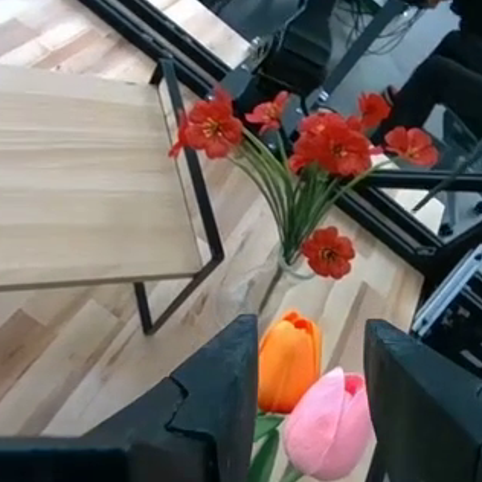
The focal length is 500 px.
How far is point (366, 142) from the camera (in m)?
0.35
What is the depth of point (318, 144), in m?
0.35
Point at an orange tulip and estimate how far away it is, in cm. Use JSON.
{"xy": [292, 337], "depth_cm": 21.6}
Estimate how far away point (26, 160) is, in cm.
36.8
